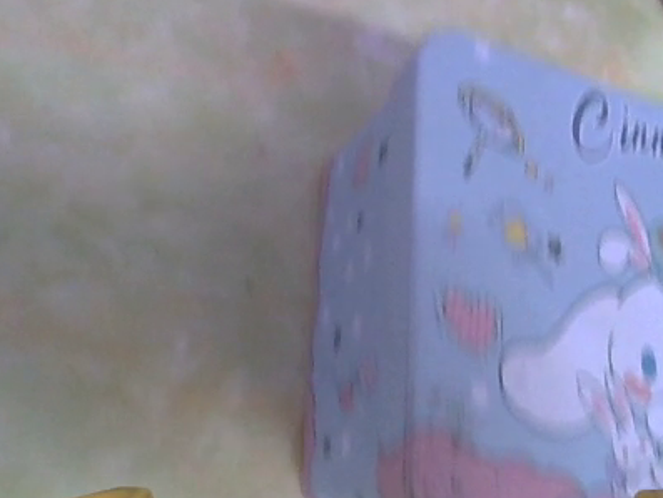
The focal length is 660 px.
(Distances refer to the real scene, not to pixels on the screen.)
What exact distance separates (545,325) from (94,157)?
0.140m

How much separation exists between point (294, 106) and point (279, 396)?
0.102 metres

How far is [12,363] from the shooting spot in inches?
7.07

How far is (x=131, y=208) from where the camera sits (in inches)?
8.05

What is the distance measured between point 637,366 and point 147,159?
0.156 meters

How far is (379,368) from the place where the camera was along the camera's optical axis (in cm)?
15.5

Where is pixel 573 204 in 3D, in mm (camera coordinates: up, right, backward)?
(12, 65, -171)

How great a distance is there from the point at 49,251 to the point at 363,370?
0.317 feet

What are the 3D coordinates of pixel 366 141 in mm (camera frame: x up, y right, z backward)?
(31, 11, -194)

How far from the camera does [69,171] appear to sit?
0.659 feet

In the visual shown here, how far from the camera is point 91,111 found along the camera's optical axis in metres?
0.209

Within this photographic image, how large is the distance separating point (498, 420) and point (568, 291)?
0.131 ft

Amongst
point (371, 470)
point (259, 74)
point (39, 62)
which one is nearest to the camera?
point (371, 470)

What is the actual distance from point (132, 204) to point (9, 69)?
0.053 meters

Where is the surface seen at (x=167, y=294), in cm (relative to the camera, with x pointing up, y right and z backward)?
(-1.4, -4.9, -20.0)

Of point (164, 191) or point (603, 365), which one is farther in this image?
point (164, 191)

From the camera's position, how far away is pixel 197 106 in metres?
0.223

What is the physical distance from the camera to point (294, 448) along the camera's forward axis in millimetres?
200

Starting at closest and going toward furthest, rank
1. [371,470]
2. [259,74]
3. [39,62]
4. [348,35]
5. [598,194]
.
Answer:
[371,470] < [598,194] < [39,62] < [259,74] < [348,35]

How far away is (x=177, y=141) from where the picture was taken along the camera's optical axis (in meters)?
0.217

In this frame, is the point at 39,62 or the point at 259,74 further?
the point at 259,74

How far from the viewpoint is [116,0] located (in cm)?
22.4
